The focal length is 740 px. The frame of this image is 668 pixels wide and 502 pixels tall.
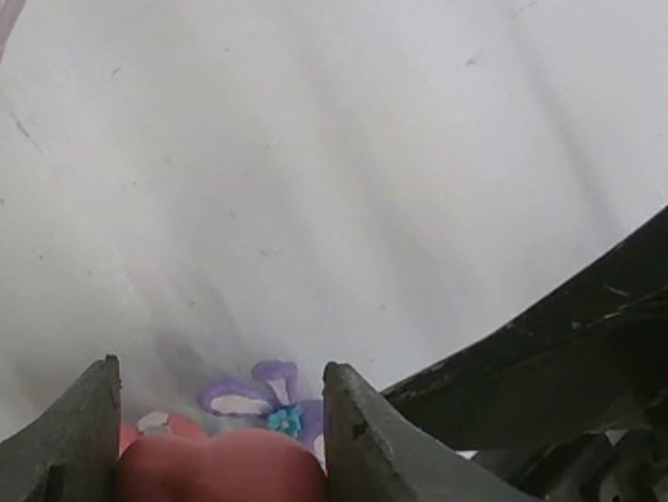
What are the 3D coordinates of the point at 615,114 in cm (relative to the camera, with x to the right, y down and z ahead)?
(16.2, -7.8, 45.9)

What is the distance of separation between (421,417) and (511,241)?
0.817ft

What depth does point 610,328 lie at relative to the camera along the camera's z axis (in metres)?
0.143

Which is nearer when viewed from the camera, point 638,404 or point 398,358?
point 638,404

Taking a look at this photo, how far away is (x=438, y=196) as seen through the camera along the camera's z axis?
1.217 feet

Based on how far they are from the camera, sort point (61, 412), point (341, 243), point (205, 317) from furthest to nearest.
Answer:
1. point (341, 243)
2. point (205, 317)
3. point (61, 412)

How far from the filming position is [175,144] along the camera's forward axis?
0.972 feet

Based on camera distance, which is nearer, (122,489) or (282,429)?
(122,489)

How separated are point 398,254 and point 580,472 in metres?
0.153

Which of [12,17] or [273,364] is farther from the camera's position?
[273,364]

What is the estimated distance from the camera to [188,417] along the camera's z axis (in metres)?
0.257

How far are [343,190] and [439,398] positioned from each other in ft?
0.640

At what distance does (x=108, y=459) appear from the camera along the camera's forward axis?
0.116 meters

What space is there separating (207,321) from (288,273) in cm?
4.4

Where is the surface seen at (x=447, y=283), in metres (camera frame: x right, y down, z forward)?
(0.054, 0.016, 0.366)

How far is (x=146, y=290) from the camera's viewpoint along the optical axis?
0.917ft

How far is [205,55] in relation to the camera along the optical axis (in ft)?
1.019

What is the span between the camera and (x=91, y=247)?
0.270m

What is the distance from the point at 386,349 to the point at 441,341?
0.033 metres

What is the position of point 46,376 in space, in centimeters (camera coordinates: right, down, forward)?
(-10.3, 4.5, 25.3)

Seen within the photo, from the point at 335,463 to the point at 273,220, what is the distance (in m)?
0.195

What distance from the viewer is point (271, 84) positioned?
1.073 feet

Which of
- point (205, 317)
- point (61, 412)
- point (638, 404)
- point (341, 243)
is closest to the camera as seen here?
point (61, 412)
